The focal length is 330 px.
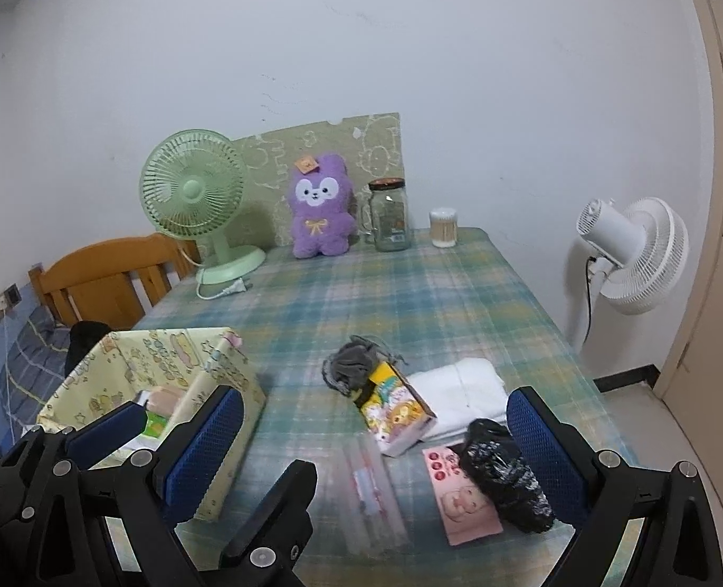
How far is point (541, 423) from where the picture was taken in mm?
82

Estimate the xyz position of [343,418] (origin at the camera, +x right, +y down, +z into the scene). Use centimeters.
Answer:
(-1.8, 12.0, 29.8)

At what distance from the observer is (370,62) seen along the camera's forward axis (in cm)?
57.0

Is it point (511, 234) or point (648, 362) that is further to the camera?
point (648, 362)

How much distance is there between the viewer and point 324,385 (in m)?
0.342

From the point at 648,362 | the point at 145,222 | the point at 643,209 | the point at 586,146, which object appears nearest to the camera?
the point at 643,209

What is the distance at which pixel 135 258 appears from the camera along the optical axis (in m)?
0.780

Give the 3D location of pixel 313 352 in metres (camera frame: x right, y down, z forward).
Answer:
(-0.059, 0.073, 0.396)

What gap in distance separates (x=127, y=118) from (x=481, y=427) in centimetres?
100.8

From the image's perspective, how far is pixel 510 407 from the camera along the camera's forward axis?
10.6cm

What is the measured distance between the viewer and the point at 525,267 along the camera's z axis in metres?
0.772

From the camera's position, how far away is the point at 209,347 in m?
0.289

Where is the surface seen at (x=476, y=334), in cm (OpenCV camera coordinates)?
(14.0, 5.0, 37.9)

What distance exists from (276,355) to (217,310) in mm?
206

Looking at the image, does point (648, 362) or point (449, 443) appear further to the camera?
point (648, 362)

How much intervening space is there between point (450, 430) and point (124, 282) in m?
1.015

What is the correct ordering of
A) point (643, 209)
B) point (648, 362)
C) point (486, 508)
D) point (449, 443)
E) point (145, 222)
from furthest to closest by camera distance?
point (648, 362), point (145, 222), point (643, 209), point (449, 443), point (486, 508)

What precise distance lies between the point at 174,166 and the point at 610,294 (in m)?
0.937

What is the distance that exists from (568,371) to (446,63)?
643 mm

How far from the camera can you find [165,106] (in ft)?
2.001

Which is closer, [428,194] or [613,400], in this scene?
[428,194]

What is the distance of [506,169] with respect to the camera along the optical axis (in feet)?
2.168

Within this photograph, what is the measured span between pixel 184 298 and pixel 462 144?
68.1cm
